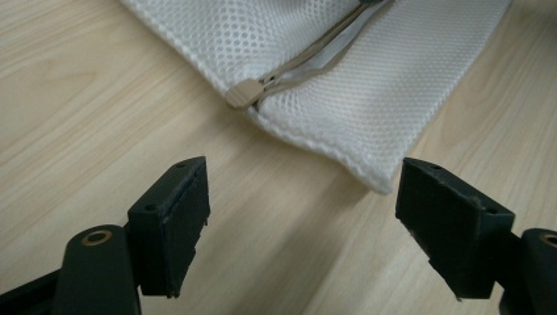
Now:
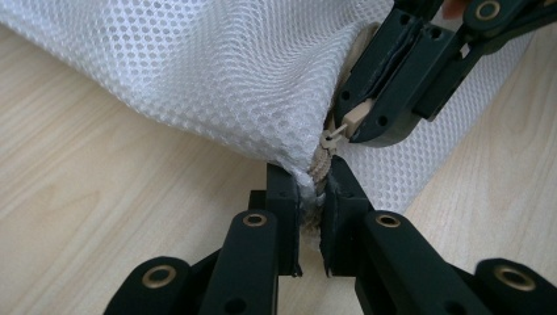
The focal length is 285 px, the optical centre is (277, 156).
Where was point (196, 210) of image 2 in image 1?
[184, 101]
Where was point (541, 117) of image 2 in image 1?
[498, 83]
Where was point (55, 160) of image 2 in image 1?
[57, 40]
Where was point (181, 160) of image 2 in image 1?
[177, 60]
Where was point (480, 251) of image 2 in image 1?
hidden
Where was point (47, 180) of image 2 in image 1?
[47, 55]
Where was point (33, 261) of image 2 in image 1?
[27, 117]
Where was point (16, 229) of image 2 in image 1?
[13, 88]
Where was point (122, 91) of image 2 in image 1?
out of view
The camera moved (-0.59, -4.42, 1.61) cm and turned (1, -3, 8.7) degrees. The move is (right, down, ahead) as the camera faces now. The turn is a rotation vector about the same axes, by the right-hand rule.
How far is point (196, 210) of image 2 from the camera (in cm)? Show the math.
Same point in image 1: (184, 101)
Lens distortion: small
With the camera's turn undone = (184, 101) rotated by (-1, 3, -8.7) degrees = (194, 120)
Disparity in y = 120 - 210 = -90 px
Pixels from centre = 120 - 156 = -36 px
Depth = (focal length · move down - pixels from centre · move ahead) / disparity = (285 · (-4.42) - (-36) · 1.61) / (-90) = (-1259.7 - (-57.96)) / (-90) = -1201.74 / (-90) = 13.4 cm
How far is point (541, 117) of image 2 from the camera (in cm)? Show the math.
Same point in image 1: (498, 83)
Lens distortion: small
With the camera's turn undone = (498, 83) rotated by (-1, 3, -8.7) degrees = (508, 50)
Disparity in y = 50 - 117 = -67 px
Pixels from centre = 50 - 156 = -106 px
Depth = (focal length · move down - pixels from centre · move ahead) / disparity = (285 · (-4.42) - (-106) · 1.61) / (-67) = (-1259.7 - (-170.66)) / (-67) = -1089.04 / (-67) = 16.3 cm
